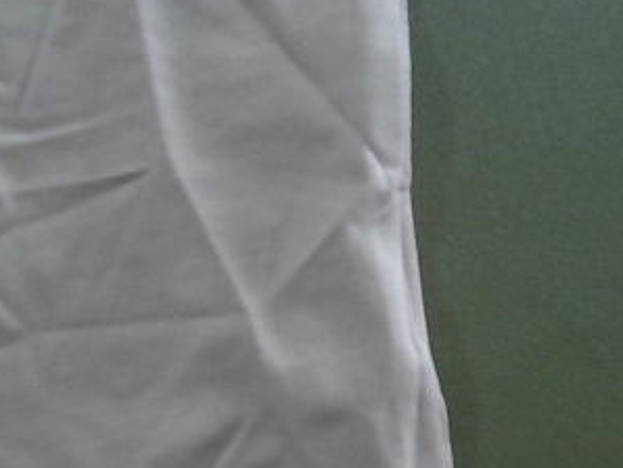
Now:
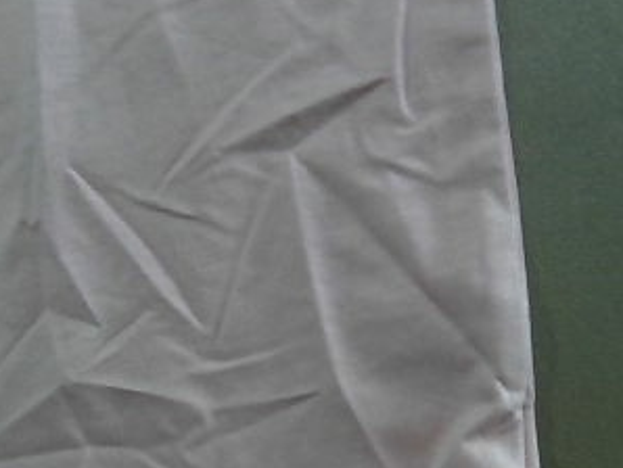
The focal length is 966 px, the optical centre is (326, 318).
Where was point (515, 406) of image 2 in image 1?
[390, 186]
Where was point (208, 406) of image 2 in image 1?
[7, 188]
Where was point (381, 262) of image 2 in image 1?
[231, 9]
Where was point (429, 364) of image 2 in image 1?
[287, 137]
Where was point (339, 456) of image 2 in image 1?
[171, 250]
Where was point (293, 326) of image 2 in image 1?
[118, 89]
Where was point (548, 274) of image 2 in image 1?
[438, 27]
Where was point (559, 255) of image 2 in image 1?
[452, 4]
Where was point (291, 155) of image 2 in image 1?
out of view
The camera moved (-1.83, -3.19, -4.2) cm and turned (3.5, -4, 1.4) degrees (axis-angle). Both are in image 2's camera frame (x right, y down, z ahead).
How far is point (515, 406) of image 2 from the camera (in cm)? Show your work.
In image 1: (390, 186)
Lens distortion: small
With the camera's turn undone = (390, 186) rotated by (-3.5, 4, -1.4) degrees = (455, 243)
Shift in y = 243 - 406 = -163 px
Pixels from centre = 243 - 318 = -75 px
Depth = (focal length * move down - pixels from centre * move ahead) / shift = (966 * (-3.19) - (-75) * (-4.2)) / (-163) = (-3081.54 - 315) / (-163) = -3396.54 / (-163) = 20.8 cm
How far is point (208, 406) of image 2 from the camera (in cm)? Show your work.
In image 1: (7, 188)
Lens distortion: small
With the camera's turn undone = (7, 188) rotated by (-3.5, 4, -1.4) degrees = (80, 256)
Shift in y = 256 - 406 = -150 px
Pixels from centre = 256 - 318 = -62 px
Depth = (focal length * move down - pixels from centre * move ahead) / shift = (966 * (-3.19) - (-62) * (-4.2)) / (-150) = (-3081.54 - 260.4) / (-150) = -3341.94 / (-150) = 22.3 cm
